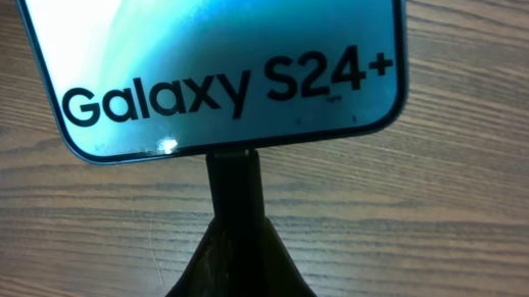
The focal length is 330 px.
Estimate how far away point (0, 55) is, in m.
0.25
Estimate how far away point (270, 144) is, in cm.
6.9
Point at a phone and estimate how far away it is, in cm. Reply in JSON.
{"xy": [218, 35], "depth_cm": 6.3}
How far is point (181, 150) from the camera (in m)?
0.07
